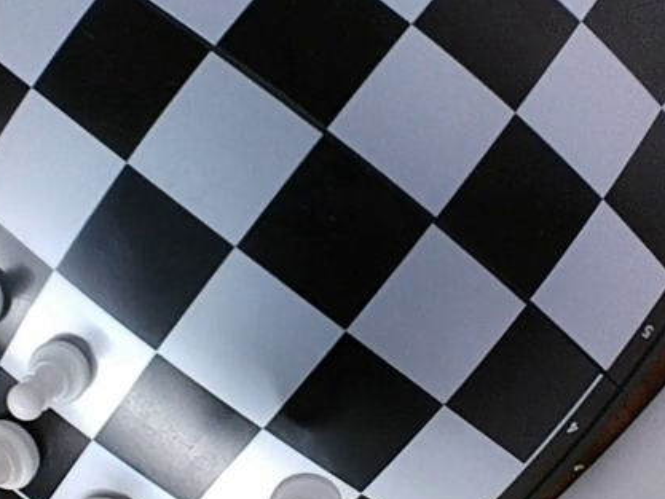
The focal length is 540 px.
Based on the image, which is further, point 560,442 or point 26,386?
point 560,442

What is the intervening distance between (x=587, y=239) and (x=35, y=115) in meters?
0.137

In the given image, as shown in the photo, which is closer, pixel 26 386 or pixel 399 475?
pixel 26 386

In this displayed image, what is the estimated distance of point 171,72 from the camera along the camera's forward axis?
0.113 meters

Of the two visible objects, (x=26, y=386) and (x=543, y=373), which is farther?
(x=543, y=373)

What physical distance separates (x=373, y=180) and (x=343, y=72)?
0.025 metres

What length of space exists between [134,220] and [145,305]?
20 millimetres

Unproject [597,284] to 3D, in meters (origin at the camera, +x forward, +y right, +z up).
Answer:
(0.127, 0.067, -0.009)

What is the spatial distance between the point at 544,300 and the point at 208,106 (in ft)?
0.300

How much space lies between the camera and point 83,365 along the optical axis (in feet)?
0.386

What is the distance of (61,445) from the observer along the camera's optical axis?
0.122 metres

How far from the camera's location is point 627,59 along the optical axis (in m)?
0.120

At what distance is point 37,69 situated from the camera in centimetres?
11.1

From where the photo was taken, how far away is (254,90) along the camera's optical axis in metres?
0.115

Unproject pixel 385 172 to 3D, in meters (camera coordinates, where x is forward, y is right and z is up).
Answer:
(0.119, 0.012, 0.017)

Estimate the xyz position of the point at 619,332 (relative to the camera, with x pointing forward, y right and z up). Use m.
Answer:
(0.129, 0.076, -0.021)

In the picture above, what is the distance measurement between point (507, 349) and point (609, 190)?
48mm

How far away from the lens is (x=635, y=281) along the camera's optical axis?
0.128 m

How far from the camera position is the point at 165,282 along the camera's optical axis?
11.9 centimetres

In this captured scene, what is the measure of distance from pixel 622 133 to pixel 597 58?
2.0 cm

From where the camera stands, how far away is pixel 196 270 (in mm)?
119
